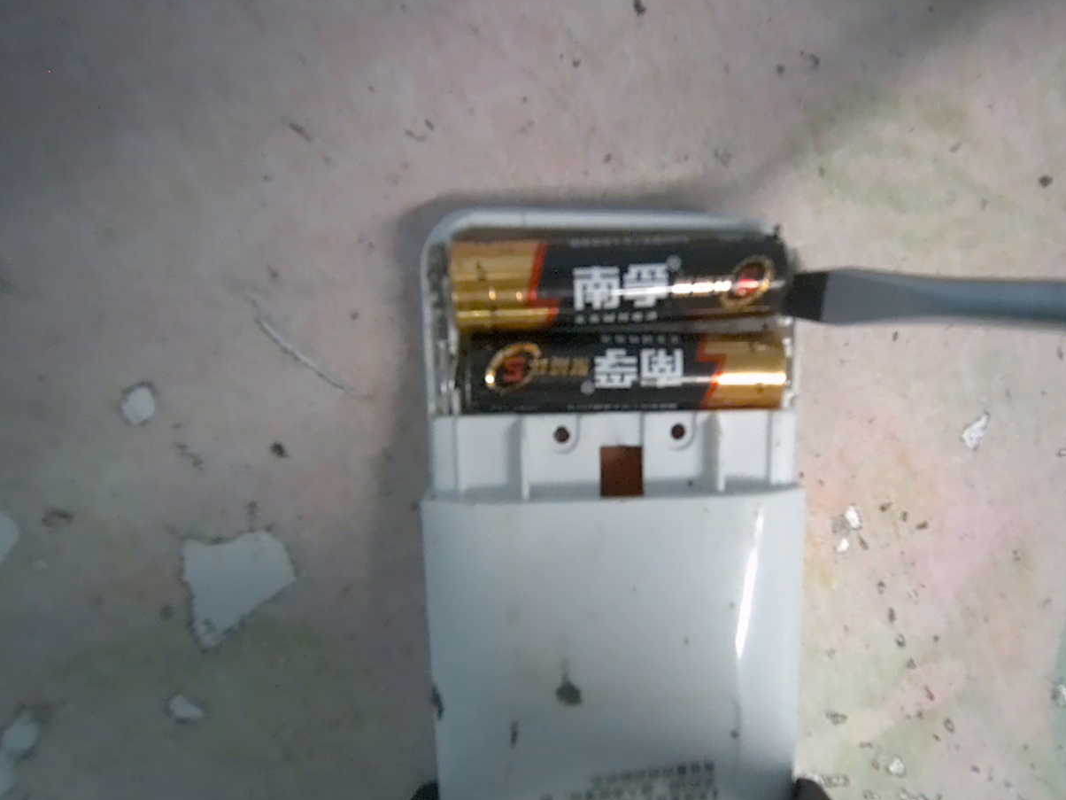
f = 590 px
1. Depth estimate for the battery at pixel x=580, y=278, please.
7.3 cm
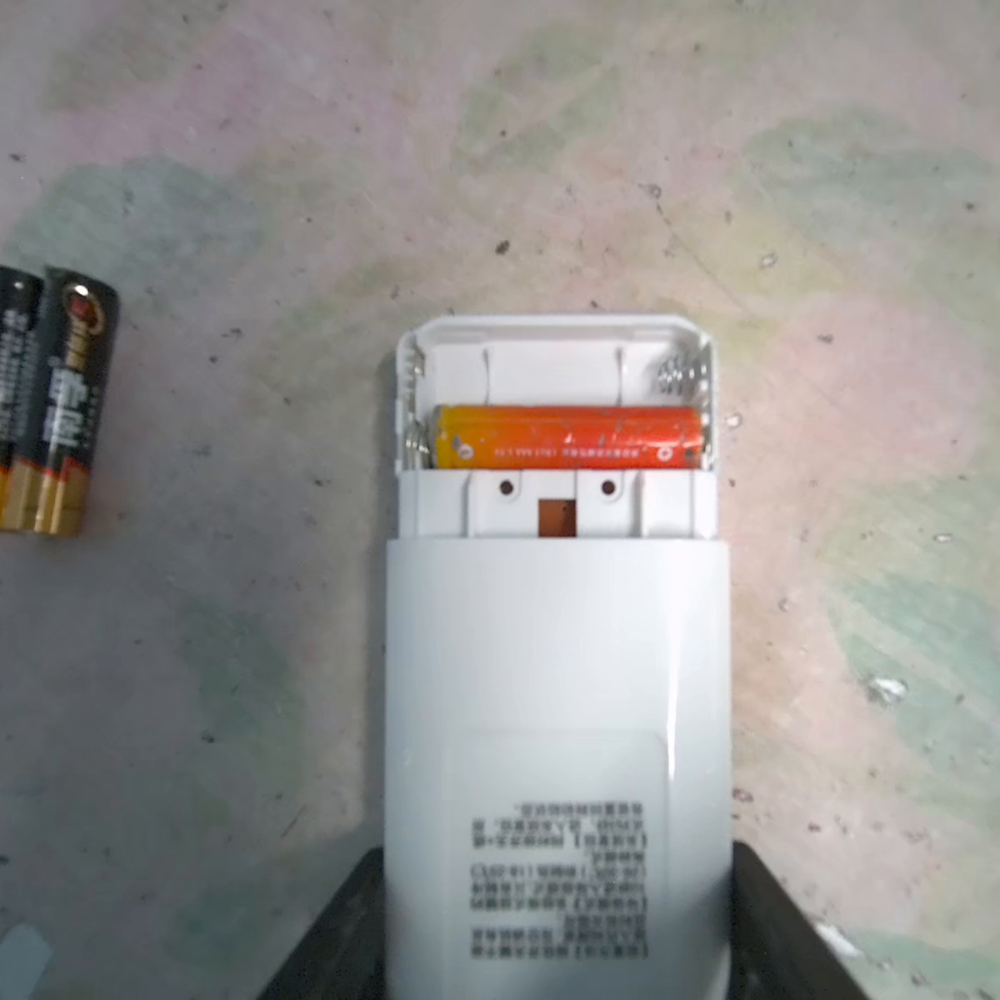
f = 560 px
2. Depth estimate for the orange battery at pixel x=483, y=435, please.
9.1 cm
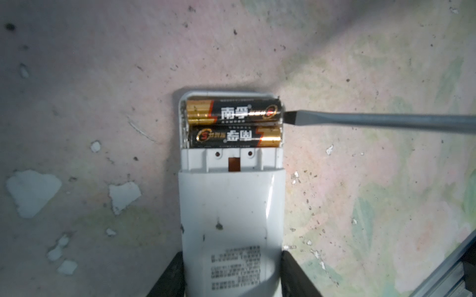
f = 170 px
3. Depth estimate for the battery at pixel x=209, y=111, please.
7.3 cm
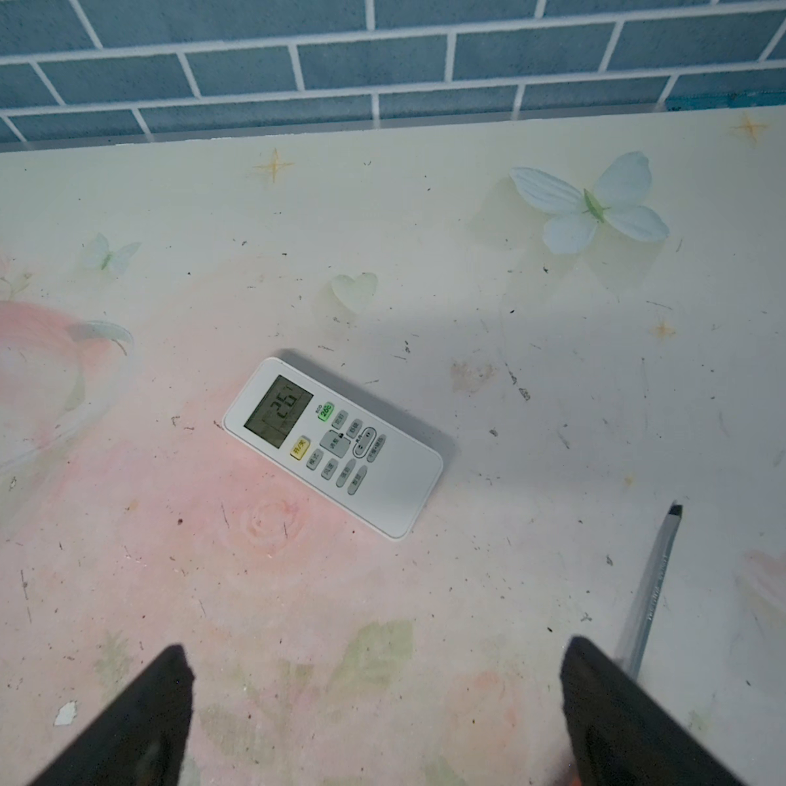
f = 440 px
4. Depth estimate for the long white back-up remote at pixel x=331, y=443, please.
26.2 cm
